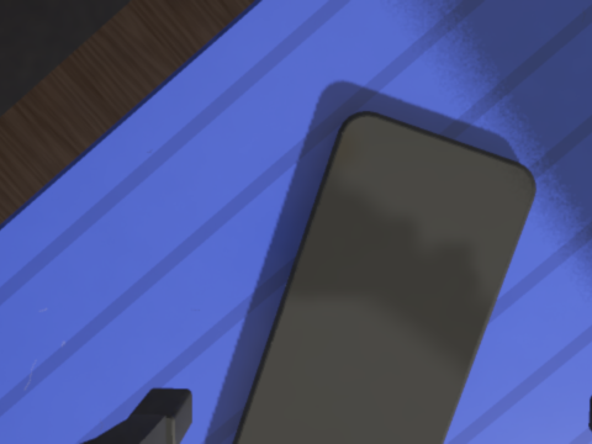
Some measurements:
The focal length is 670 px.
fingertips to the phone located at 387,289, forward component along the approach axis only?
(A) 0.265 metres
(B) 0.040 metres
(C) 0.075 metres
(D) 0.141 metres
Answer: C
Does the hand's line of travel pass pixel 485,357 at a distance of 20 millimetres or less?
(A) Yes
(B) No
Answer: B
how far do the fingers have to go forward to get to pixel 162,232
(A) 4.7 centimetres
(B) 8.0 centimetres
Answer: B
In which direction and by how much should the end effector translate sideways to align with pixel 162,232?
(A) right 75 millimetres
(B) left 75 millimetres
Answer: B
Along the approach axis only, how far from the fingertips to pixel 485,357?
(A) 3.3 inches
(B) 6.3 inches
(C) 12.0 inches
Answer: A
